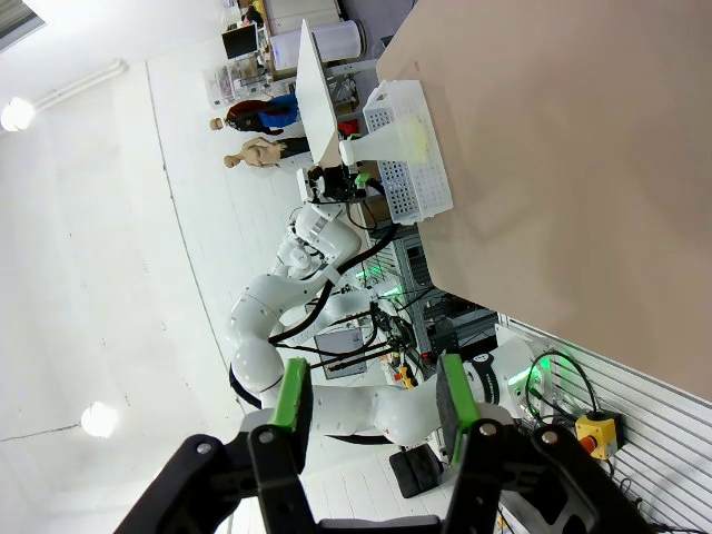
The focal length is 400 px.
Q1. How far off is pixel (97, 238) from whoever took this picture?
A1. The distance between the lens and pixel (97, 238) is 363.9 centimetres.

Q2. What's the straight distance from pixel (199, 383) over to the basket seen at (417, 166)?
A2. The straight-line distance between pixel (199, 383) and the basket seen at (417, 166) is 394.3 centimetres.

Q3. distance from camera to the basket seen at (417, 166)?
A3. The distance between the lens and the basket seen at (417, 166) is 74.6 centimetres.

Q4. Roughly how much farther back than pixel (676, 348) is pixel (624, 306)?
A4. From the camera, pixel (624, 306) is more distant than pixel (676, 348) by 7.3 centimetres.

